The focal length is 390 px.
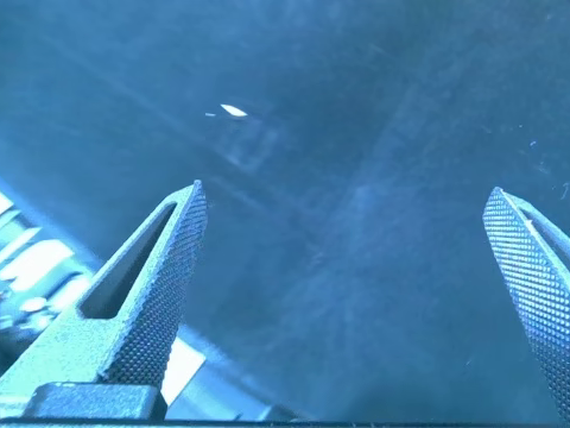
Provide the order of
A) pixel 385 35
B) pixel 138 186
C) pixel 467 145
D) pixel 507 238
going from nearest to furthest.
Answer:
pixel 507 238 → pixel 467 145 → pixel 385 35 → pixel 138 186

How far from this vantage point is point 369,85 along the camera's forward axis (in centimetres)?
34.3

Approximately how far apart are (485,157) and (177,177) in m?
0.28

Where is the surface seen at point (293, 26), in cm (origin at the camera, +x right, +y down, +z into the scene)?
(0.9, -18.0, 37.2)

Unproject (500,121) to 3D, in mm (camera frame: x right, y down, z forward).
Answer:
(179, -76, 305)

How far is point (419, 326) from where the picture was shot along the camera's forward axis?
0.30m

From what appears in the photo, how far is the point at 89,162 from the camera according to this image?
0.41 meters

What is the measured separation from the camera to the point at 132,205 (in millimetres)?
393

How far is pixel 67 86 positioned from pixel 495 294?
1.547ft

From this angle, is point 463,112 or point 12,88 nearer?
point 463,112

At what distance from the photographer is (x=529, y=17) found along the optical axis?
31.0 centimetres

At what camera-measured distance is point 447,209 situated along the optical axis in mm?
307

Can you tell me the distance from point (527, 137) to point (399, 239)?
0.436 feet

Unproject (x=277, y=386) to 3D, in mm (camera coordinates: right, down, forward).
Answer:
(-6, 147, 327)

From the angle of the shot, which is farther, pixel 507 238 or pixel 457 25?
pixel 457 25

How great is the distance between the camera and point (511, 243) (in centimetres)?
11.0

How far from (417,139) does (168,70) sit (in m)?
0.26

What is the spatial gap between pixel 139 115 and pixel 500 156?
344 mm

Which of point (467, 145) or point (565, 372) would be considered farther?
point (467, 145)

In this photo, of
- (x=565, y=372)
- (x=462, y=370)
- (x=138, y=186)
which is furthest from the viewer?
(x=138, y=186)

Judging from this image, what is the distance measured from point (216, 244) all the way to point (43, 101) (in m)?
0.26

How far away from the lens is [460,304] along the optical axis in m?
0.29

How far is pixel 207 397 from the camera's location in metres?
0.36
